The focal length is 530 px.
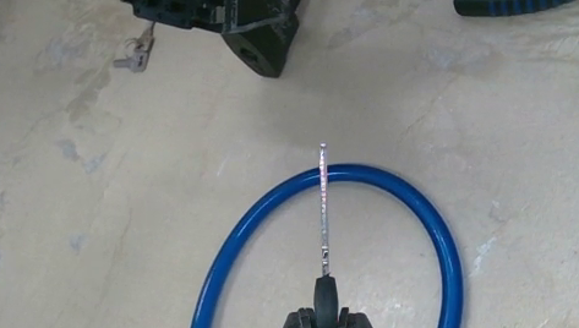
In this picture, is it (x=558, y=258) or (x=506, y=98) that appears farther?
(x=506, y=98)

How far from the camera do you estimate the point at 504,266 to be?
287 mm

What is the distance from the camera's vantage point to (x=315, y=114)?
387 mm

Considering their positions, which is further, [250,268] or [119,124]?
[119,124]

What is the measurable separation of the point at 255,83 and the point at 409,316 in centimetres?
21.7

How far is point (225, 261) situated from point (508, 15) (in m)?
0.247

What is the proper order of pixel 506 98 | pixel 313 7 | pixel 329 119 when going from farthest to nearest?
pixel 313 7
pixel 329 119
pixel 506 98

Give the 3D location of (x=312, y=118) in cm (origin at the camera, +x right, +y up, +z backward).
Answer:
(1.7, 3.2, -38.7)

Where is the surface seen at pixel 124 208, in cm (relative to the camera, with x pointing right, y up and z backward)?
(-13.5, -3.8, -44.9)

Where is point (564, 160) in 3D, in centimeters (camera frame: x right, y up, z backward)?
(15.7, 0.2, -29.0)

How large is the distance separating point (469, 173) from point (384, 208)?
0.187 feet

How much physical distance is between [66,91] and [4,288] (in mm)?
193

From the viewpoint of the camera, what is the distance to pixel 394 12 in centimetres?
38.3

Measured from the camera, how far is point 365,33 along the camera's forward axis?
389 millimetres

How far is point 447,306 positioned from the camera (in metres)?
0.285

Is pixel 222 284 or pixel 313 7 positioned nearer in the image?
pixel 222 284

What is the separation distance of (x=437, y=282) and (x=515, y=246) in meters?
0.049

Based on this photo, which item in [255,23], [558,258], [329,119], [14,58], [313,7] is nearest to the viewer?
[558,258]

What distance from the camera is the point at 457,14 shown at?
358 mm

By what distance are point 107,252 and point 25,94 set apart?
8.90 inches

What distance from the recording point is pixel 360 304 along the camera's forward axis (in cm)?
32.1

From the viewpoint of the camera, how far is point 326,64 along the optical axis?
0.397 m

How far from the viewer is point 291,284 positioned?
0.349 metres
